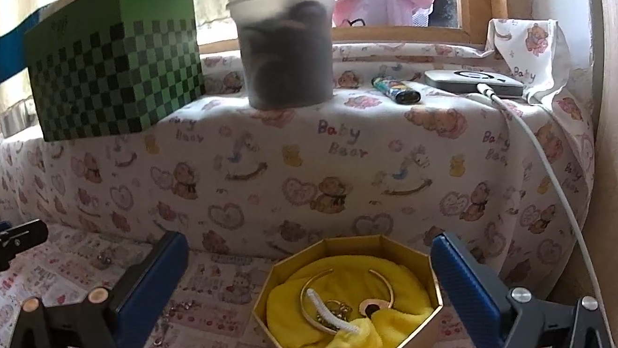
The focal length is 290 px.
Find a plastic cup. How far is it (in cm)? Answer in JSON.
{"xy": [282, 17], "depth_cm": 20.1}
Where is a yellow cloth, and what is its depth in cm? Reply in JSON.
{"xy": [350, 283], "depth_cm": 20.3}
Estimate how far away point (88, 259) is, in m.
0.243
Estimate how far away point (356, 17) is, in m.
0.365
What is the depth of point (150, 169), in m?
0.245
